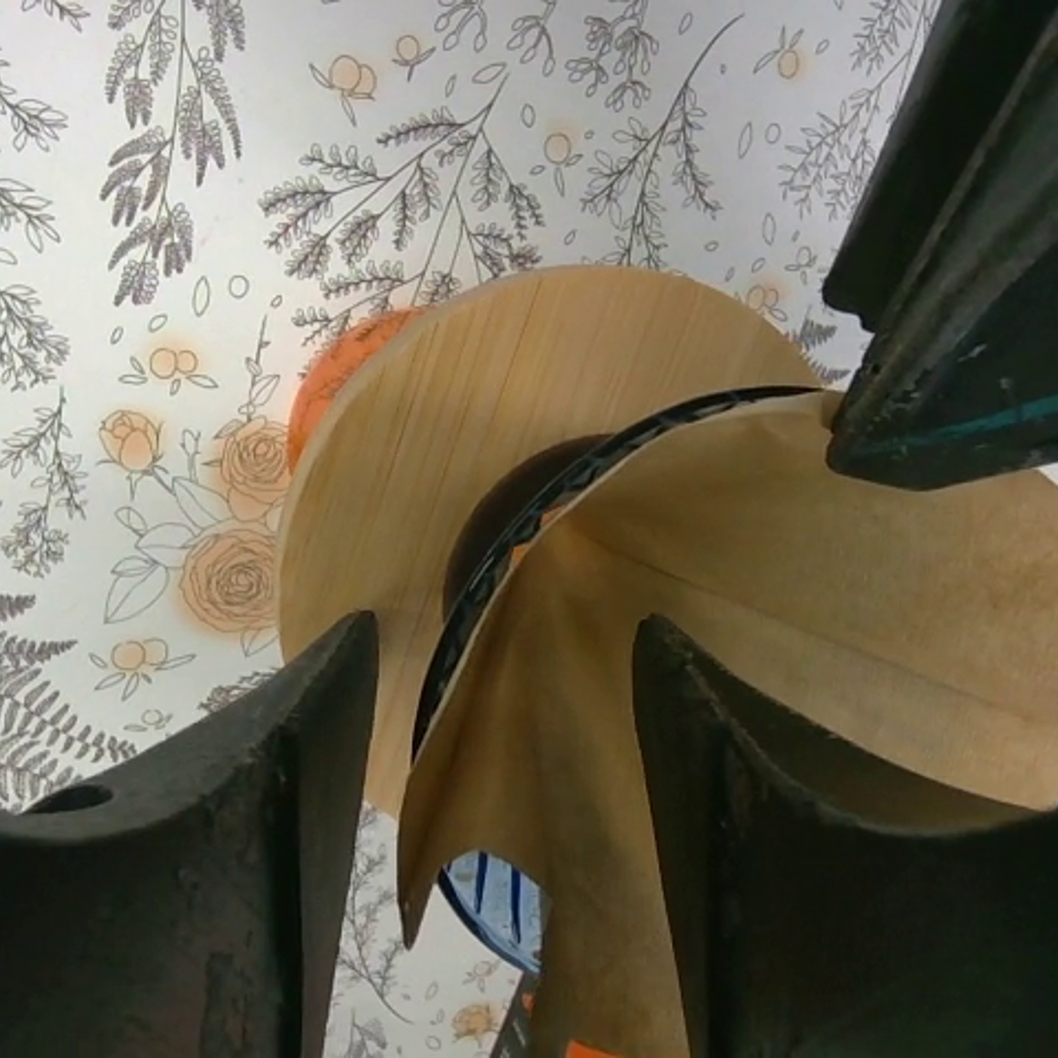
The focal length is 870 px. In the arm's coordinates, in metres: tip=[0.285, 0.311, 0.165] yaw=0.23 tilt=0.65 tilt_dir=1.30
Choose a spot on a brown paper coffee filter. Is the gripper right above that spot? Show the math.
Brown paper coffee filter: pixel (911, 618)
Where the gripper would land: (476, 604)
Error right in the picture: about 0.052 m
Error up in the picture: about 0.010 m
Picture right, in the arm's axes = (cos(yaw), sin(yaw)) = (cos(0.23), sin(0.23)) = (0.974, 0.228)
Picture up, in the arm's axes = (-sin(yaw), cos(yaw)) = (-0.228, 0.974)
Move = error right * picture right + error up * picture up = 0.052 * (0.974, 0.228) + 0.010 * (-0.228, 0.974) = (0.048, 0.022) m
Goal = tip + move = (0.285, 0.311) + (0.048, 0.022) = (0.333, 0.333) m
Length of the move = sqrt(0.048^2 + 0.022^2) = 0.053 m
Lined up (within 0.02 m)? 0.053 >= 0.02, so no
